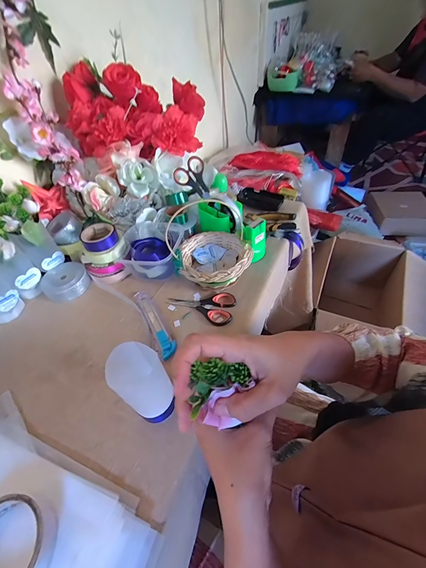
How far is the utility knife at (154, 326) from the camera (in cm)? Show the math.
Opposite edges: (140, 292), (170, 358)
Physical size parallel to the image plane ≈ 11.8 cm
Size in pixels = √((170 − 140)² + (358 − 292)²) = 72 px
Focal length ≈ 270 px
Distance from the camera = focal length × physical size / size in pixels = 270 × 11.8 / 72 = 44.2 cm
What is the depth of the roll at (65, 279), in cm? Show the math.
Opposite edges: (39, 282), (90, 282)
Physical size parallel to the image plane ≈ 9.8 cm
Size in pixels = 90 − 39 = 51 px
Distance from the camera = focal length × physical size / size in pixels = 270 × 9.8 / 51 = 51.9 cm
